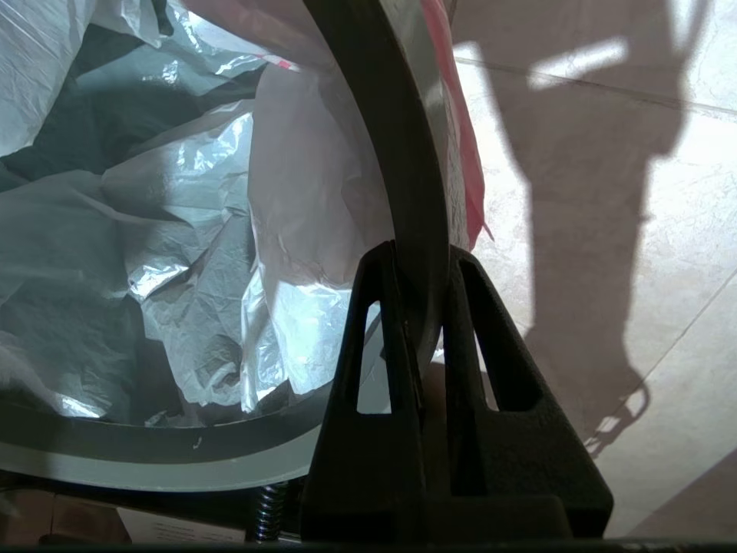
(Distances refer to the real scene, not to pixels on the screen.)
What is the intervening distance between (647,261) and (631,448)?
0.324 m

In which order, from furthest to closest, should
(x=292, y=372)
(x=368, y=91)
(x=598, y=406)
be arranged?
1. (x=598, y=406)
2. (x=292, y=372)
3. (x=368, y=91)

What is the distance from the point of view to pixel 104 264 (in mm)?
214

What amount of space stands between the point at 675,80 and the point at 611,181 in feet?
0.285

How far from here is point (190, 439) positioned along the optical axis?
0.661 ft

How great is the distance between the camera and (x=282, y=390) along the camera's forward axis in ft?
0.627

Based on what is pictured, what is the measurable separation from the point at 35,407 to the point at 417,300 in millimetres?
183

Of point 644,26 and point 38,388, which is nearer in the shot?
point 38,388

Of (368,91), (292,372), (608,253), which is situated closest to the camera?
(368,91)

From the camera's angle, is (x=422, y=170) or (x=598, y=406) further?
(x=598, y=406)

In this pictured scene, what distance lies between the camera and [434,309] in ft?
0.389

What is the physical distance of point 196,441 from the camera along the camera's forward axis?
0.655 feet

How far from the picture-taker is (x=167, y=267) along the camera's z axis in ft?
0.711

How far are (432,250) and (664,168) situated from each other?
14.37 inches

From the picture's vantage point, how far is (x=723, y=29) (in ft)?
1.058

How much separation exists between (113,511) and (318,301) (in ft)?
1.043

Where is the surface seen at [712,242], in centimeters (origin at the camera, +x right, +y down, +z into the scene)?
(30.4, -3.0, 43.0)

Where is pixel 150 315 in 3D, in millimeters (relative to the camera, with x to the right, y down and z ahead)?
(-93, 17, 214)

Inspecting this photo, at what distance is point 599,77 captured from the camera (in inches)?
13.92

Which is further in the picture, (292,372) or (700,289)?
(700,289)

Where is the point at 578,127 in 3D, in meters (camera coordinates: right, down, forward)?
(0.162, -0.115, 0.380)

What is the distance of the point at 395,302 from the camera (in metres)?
0.110

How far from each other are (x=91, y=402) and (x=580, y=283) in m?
0.425
